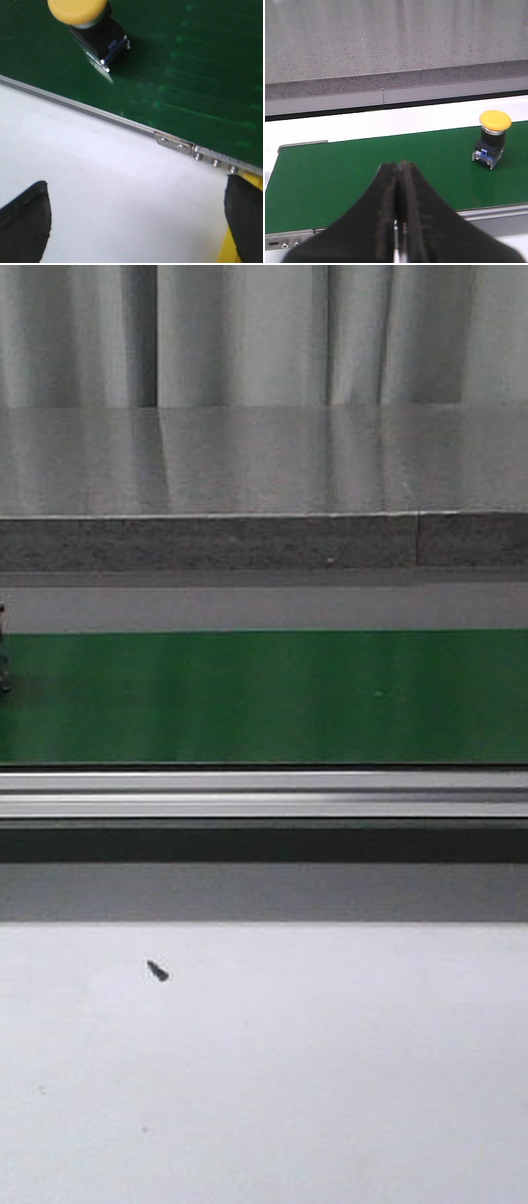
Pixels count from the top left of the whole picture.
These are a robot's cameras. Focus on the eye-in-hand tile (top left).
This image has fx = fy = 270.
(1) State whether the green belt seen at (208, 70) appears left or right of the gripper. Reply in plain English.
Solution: Relative to my fingers, the green belt seen at (208, 70) is on my right.
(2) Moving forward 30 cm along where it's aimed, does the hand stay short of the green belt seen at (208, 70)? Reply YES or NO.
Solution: NO
